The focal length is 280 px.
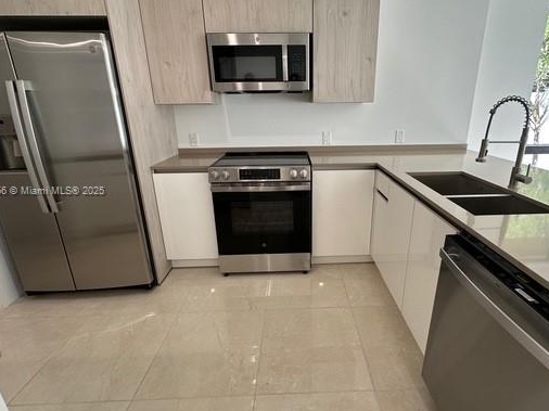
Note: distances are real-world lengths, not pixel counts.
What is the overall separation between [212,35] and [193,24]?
19cm

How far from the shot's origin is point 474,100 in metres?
2.33

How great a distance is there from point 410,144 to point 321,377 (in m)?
2.06

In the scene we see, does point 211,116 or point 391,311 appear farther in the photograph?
point 211,116

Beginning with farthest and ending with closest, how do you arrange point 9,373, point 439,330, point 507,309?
point 9,373, point 439,330, point 507,309

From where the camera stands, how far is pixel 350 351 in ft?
5.27

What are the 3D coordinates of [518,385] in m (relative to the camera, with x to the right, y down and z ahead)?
(0.66, 0.49, 0.71)

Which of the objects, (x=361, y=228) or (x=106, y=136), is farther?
(x=361, y=228)

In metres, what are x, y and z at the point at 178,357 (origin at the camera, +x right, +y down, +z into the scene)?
(-0.53, 0.85, 1.69)

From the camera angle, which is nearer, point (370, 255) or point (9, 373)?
point (9, 373)

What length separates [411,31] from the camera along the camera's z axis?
219cm

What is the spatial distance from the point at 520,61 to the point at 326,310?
2687 millimetres

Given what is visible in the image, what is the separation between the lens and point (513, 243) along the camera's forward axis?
799 millimetres

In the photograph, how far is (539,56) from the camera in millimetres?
2190

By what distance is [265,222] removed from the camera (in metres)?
2.17

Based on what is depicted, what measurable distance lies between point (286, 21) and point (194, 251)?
1.91 metres

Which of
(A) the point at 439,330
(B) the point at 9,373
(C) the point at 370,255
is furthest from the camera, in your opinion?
(C) the point at 370,255

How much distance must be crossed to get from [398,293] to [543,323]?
3.57 ft

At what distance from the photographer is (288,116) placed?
8.19 ft

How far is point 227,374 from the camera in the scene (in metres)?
1.56

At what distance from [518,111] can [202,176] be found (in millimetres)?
2854

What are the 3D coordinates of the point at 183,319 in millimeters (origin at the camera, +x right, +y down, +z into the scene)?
(-584, 750, 1967)

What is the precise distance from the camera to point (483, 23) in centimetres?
211
